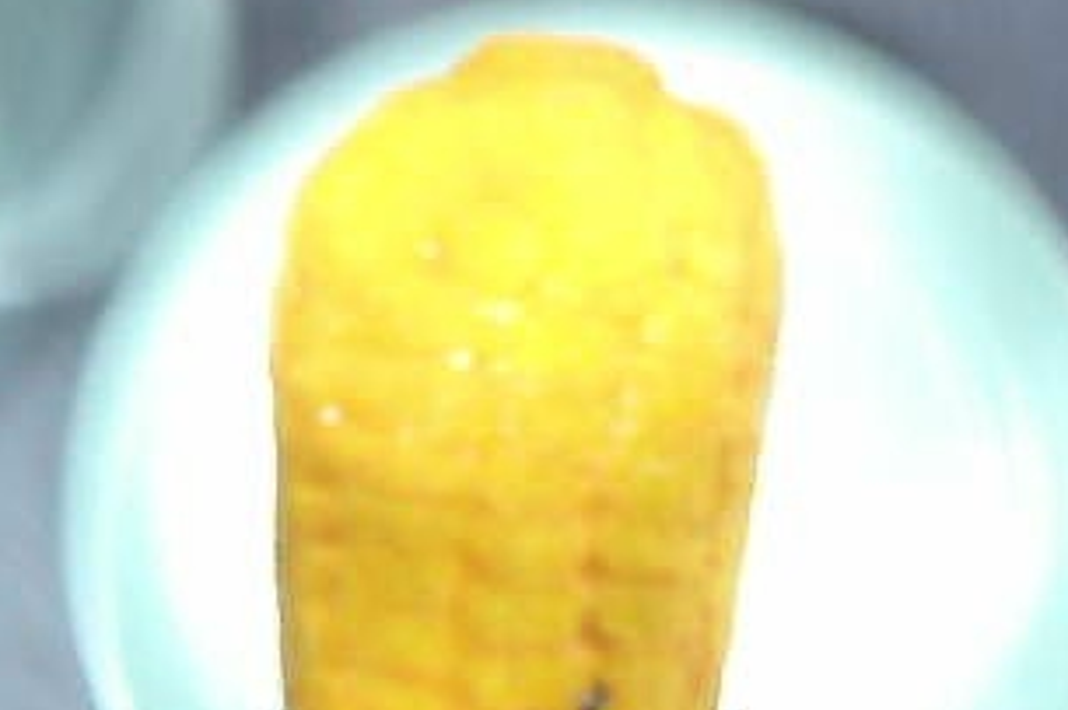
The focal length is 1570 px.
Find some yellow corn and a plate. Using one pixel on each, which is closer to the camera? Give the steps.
Yellow corn: at (526, 306), depth ≈ 9.2 cm
Plate: at (947, 522), depth ≈ 31.5 cm
Comparison: 9.2 < 31.5
Closer to the camera: yellow corn
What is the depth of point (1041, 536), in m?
0.311
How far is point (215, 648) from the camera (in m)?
0.310
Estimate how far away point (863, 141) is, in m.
0.295
